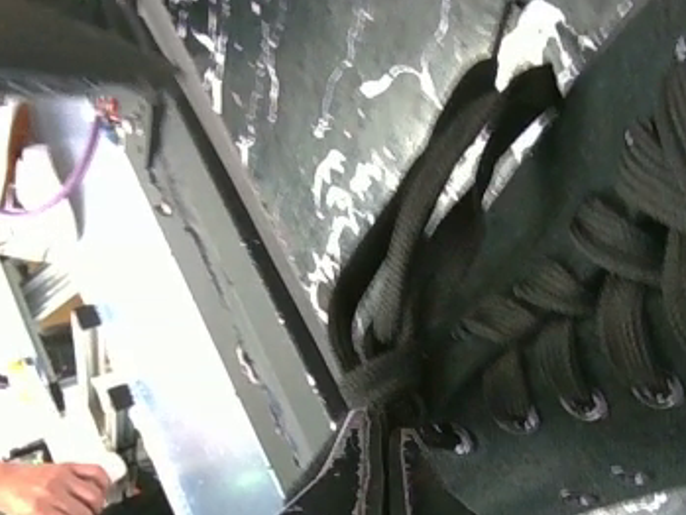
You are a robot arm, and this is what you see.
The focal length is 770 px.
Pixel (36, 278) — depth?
Pixel (36, 278) sits about 2651 millimetres away.
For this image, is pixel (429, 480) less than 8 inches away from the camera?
yes
